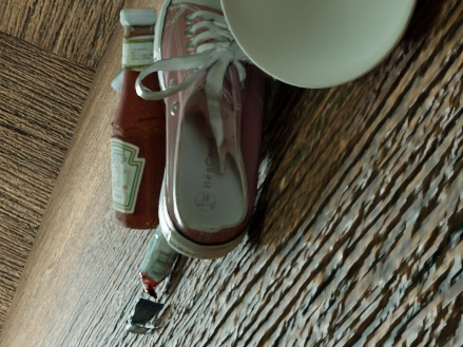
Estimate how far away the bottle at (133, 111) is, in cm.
91.3
